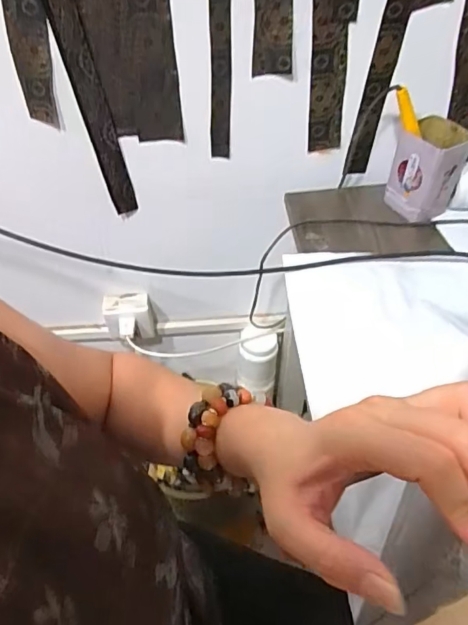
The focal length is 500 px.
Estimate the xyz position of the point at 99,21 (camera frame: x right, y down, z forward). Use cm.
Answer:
(-15.9, -33.9, 58.4)

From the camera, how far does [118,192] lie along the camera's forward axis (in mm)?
771

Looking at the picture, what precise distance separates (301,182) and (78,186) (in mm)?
340

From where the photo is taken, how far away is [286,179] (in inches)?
30.19

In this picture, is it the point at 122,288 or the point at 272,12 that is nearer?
the point at 272,12

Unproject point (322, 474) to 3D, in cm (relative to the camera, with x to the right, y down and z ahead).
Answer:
(4.2, 7.8, 24.5)

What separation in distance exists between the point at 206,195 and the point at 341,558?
64.6cm

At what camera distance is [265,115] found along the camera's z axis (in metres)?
0.696

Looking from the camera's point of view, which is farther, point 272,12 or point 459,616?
point 272,12

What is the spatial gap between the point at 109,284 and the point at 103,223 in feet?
0.511

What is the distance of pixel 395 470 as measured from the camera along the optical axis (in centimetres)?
21.2

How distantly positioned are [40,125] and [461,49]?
55.1 cm

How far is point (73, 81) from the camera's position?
640 millimetres

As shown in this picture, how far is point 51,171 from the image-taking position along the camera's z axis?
0.741 m

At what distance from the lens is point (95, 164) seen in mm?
729

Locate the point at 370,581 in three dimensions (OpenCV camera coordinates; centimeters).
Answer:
(5.4, 10.8, 20.5)

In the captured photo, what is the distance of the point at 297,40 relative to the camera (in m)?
0.622

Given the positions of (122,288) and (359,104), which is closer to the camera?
(359,104)

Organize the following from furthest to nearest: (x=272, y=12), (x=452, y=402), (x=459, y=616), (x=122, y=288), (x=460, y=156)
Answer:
(x=122, y=288) → (x=460, y=156) → (x=272, y=12) → (x=459, y=616) → (x=452, y=402)

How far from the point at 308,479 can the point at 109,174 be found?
0.618 m

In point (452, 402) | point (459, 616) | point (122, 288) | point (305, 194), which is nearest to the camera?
point (452, 402)

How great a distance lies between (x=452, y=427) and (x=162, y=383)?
239 mm

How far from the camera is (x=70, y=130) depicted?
0.687 m
